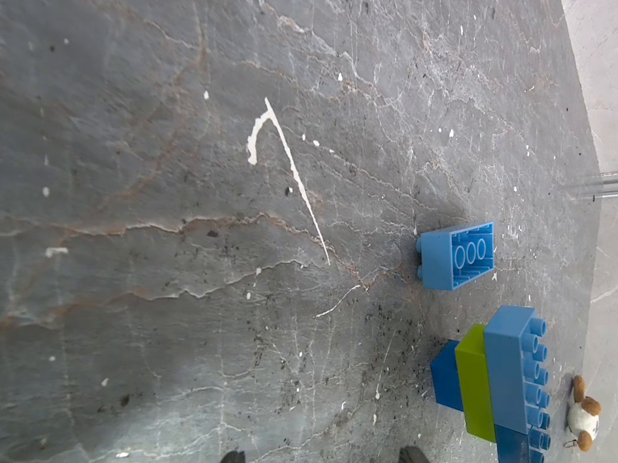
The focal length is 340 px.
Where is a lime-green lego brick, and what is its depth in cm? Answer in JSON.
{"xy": [470, 351], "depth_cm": 20.7}
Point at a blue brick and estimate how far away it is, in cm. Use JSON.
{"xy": [447, 248], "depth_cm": 19.3}
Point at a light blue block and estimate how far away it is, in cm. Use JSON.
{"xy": [514, 332], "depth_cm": 18.7}
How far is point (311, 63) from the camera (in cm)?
14.6
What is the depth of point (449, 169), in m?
0.236
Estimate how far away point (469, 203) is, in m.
0.261
